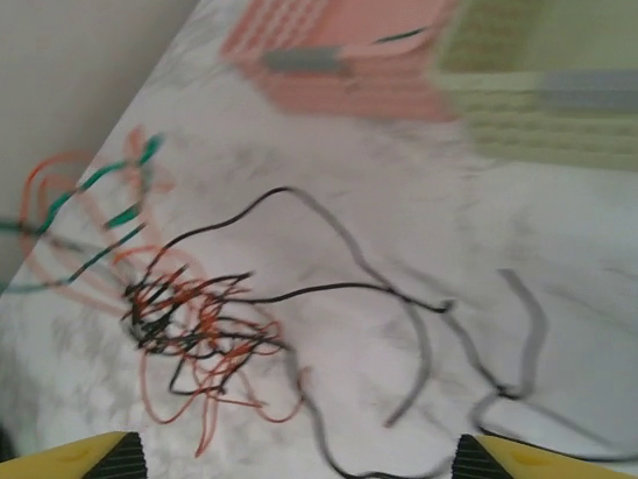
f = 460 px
Quick one: is the gripper right or left of the pink basket @ (339, 55) in the frame?
left
If the gripper heads right from where it is now, is it moving away from the green basket @ (554, 78)? True or false?
false
would the pink basket @ (339, 55) travel farther from the camera or closer to it on its way to the green basket @ (554, 78)?
closer
Up or down: which image direction moves the gripper away from the pink basket @ (339, 55)?
down
To widen the gap from the green basket @ (554, 78), which vertical direction should the gripper move in the picture?
down
